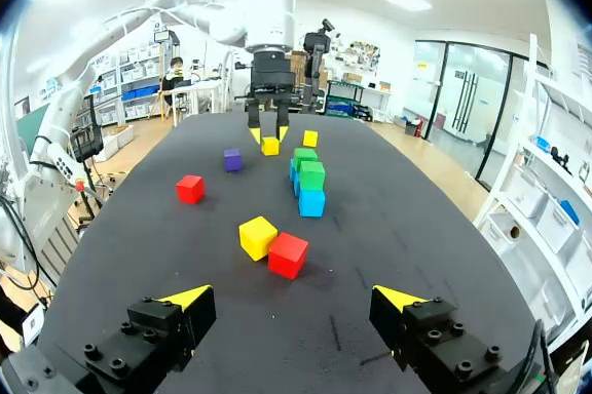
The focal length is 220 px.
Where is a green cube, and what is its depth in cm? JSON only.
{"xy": [310, 176], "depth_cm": 27.9}
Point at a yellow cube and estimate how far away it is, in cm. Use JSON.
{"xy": [258, 233], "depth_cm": 21.6}
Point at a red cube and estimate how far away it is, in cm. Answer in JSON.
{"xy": [288, 251], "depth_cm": 20.3}
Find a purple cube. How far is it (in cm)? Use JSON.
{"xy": [230, 156], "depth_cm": 35.4}
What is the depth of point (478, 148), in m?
2.66
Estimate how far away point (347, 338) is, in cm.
16.7
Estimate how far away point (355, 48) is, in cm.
345.7
